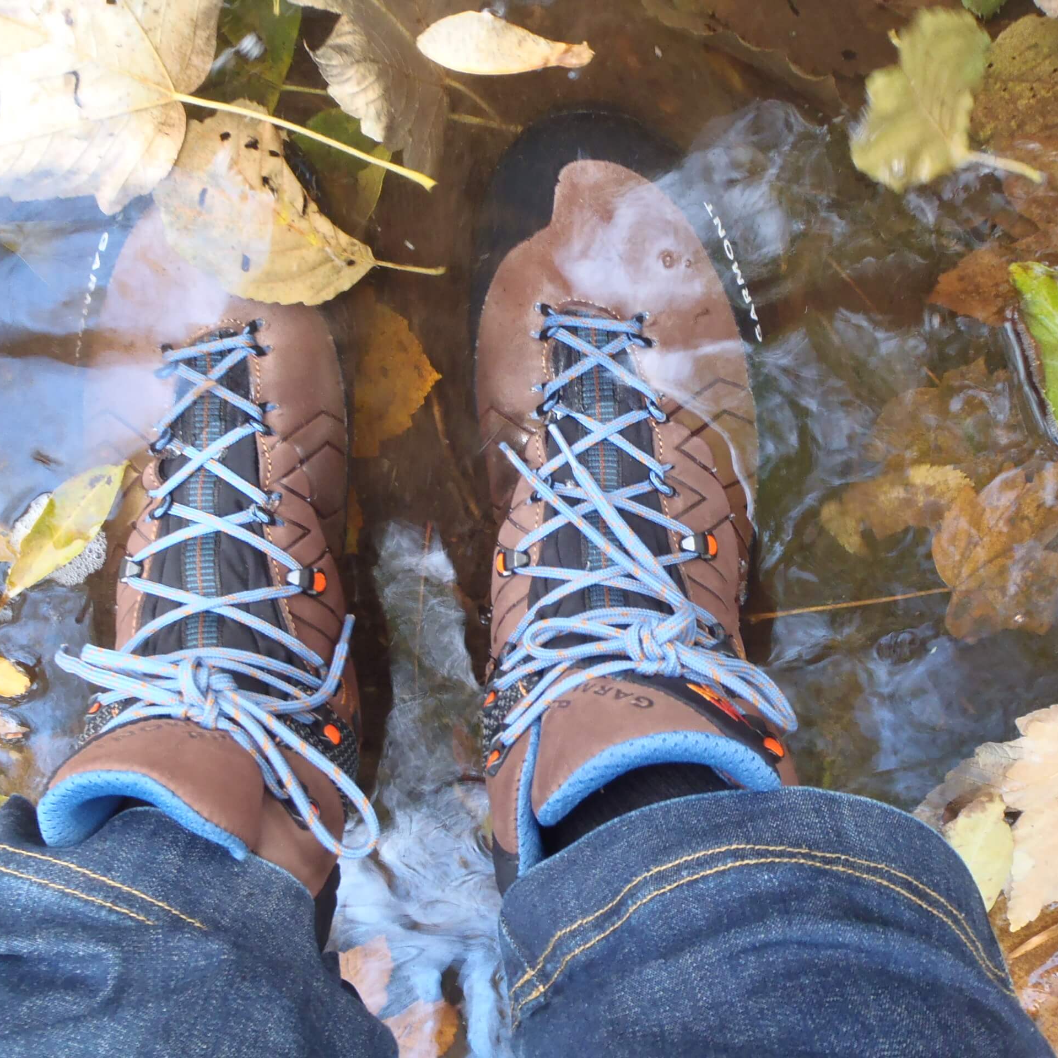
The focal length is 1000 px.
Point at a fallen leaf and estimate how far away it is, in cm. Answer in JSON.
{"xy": [254, 216], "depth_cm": 35.7}
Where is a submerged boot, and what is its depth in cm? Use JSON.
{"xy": [613, 490], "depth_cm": 37.2}
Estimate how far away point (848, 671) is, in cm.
39.7
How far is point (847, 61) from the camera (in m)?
0.367
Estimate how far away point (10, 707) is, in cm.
39.4
